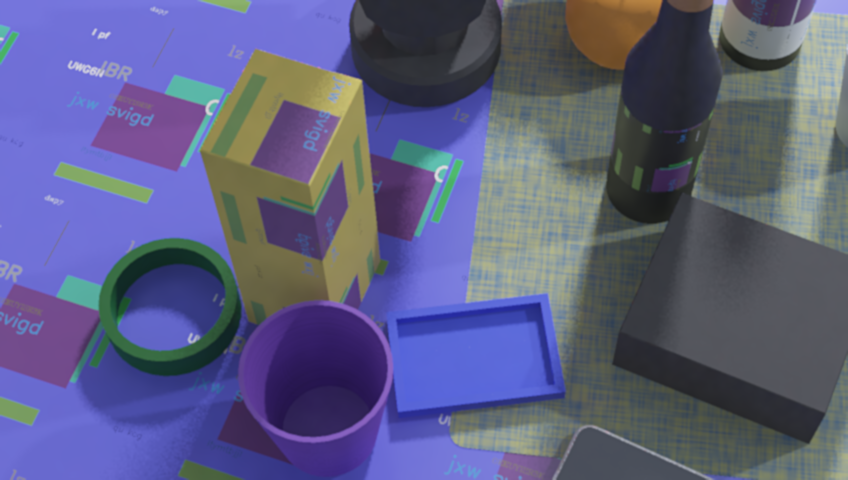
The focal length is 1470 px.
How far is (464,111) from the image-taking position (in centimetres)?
106.2

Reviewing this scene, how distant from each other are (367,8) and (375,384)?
0.251 m

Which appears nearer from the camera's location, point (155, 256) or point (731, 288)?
point (731, 288)

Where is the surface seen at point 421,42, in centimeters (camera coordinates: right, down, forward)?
(-0.2, -13.9, 103.1)

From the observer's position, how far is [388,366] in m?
0.862

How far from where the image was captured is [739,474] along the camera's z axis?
92.2 cm

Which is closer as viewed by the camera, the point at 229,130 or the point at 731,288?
the point at 229,130

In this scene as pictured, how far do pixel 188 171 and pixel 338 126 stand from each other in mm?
267

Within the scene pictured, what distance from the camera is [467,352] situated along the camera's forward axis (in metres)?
0.964

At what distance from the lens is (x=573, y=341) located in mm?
970

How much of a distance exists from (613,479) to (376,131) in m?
0.308

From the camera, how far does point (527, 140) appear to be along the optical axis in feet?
3.439

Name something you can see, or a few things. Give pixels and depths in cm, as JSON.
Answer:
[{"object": "cup", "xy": [318, 384], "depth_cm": 95.1}, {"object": "box", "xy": [741, 318], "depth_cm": 92.0}]

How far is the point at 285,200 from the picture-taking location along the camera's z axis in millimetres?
811

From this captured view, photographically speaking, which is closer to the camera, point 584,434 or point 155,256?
point 584,434

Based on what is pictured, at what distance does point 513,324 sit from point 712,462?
0.512ft

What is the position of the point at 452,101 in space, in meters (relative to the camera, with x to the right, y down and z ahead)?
(0.021, -0.100, 1.059)

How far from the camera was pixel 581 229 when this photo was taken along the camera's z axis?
1.011 metres
